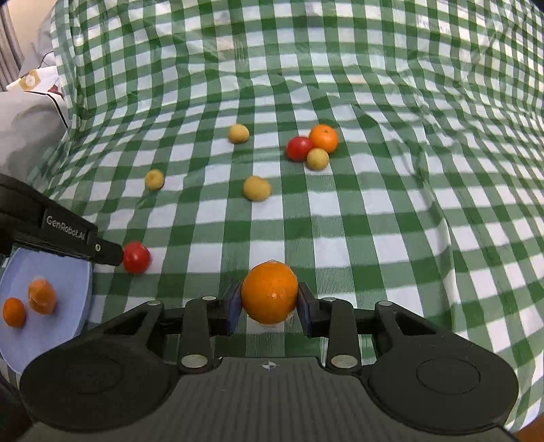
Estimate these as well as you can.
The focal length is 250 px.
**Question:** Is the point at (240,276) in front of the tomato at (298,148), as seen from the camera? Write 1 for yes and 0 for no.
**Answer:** 1

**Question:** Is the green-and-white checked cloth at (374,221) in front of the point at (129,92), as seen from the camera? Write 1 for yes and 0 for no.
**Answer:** 1

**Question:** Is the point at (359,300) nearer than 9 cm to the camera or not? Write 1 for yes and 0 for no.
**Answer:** 0

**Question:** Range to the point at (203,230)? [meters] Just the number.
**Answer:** 0.255

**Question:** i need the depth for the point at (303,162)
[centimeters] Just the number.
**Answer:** 30.0

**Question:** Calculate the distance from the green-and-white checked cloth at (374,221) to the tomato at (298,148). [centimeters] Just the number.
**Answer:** 12.2

